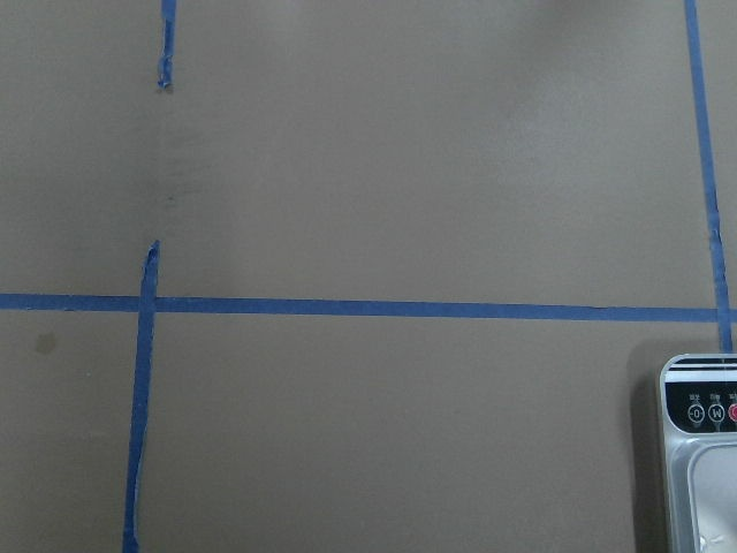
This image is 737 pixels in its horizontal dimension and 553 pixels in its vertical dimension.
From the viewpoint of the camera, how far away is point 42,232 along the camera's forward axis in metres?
0.344

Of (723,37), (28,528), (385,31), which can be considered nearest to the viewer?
(28,528)

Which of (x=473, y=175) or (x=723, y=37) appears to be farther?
(x=723, y=37)

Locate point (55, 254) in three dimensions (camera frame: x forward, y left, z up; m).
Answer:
(0.343, 0.201, 0.016)

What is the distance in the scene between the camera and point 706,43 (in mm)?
418

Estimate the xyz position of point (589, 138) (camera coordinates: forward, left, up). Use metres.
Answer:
(0.396, -0.163, 0.104)

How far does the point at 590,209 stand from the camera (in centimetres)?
38.8

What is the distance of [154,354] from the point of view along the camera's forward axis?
34.1cm

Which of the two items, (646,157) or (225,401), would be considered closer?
(225,401)

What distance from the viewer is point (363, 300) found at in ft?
1.183

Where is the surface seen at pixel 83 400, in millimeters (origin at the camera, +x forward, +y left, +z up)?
(332, 177, -75)

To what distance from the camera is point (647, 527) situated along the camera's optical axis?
1.174 ft

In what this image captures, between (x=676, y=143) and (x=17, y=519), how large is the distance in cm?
51.3

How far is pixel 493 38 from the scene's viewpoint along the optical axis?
15.74 inches

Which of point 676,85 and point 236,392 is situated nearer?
point 236,392

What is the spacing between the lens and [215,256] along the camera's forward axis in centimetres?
35.4

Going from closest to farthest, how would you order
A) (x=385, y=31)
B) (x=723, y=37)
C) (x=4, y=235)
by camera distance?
(x=4, y=235) < (x=385, y=31) < (x=723, y=37)

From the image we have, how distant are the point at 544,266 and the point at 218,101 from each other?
0.834 ft

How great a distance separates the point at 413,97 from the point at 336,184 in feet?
0.285

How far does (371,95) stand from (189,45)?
13.1cm

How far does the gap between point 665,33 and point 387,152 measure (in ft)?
0.800

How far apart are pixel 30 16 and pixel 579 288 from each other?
42.4 centimetres

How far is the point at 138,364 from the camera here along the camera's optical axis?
1.111ft
